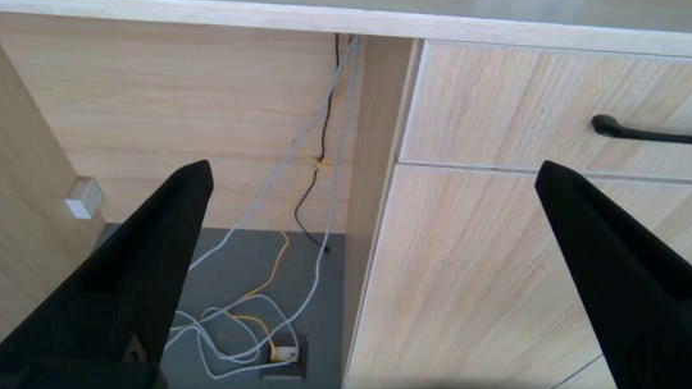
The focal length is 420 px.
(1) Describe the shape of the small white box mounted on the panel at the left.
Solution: It is a rectangular box.
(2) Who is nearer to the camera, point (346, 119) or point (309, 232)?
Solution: point (346, 119)
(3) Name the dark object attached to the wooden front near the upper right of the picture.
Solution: A drawer handle.
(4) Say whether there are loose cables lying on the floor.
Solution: Yes, there are.
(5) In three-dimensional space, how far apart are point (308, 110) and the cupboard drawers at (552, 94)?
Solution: 74.8 centimeters
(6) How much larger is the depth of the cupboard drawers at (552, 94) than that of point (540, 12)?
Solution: 6.7 centimeters
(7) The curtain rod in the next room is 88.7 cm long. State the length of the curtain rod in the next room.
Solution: The curtain rod in the next room is 88.7 cm long.
